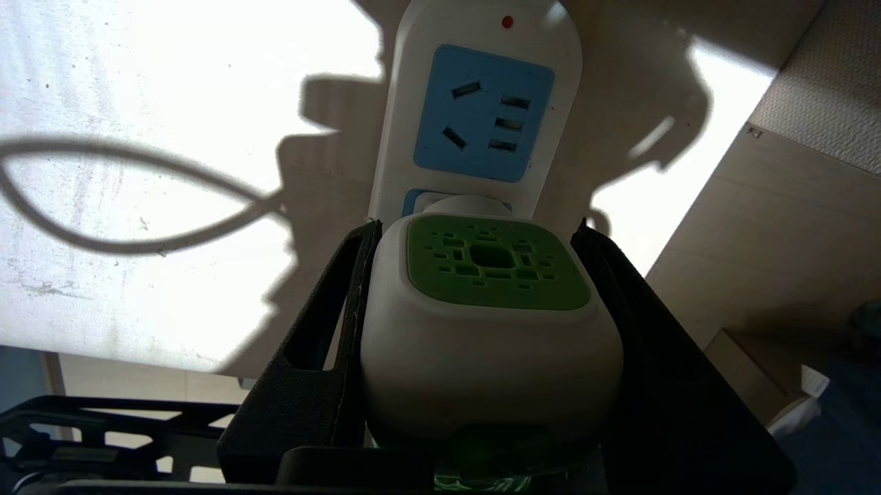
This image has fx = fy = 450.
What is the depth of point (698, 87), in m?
0.155
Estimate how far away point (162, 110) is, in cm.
15.1
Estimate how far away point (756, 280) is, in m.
1.005
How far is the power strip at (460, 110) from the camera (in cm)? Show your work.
Physical size ≈ 4.8 cm
Edges: (387, 99), (563, 127)
Apparent size = √((563 − 387)² + (127 − 99)²) = 178 px
Distance from the camera = focal length × physical size / apparent size = 450 × 4.8 / 178 = 12.1 cm
